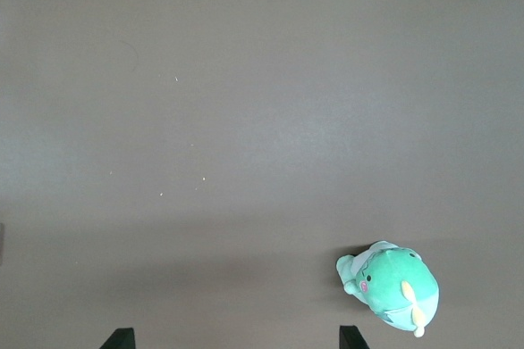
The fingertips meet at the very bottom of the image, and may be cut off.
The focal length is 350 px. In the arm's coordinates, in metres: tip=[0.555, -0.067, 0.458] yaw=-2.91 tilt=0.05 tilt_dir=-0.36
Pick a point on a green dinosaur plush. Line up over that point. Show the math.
Green dinosaur plush: at (388, 277)
Spot straight below the gripper: (261, 217)
Error right in the image: about 0.170 m
Error up in the image: about -0.060 m
Image right, in the arm's axes = (cos(yaw), sin(yaw)) = (cos(-2.91), sin(-2.91)) = (-0.973, -0.230)
Image up, in the arm's axes = (-sin(yaw), cos(yaw)) = (0.230, -0.973)
Move = error right * image right + error up * image up = 0.170 * (-0.973, -0.230) + (-0.060) * (0.230, -0.973) = (-0.179, 0.019) m
Goal = tip + move = (0.555, -0.067) + (-0.179, 0.019) = (0.376, -0.048) m
Length of the move = sqrt((-0.179)^2 + 0.019^2) = 0.180 m
Lined up before the move (within 0.02 m)? 0.180 >= 0.02, so no
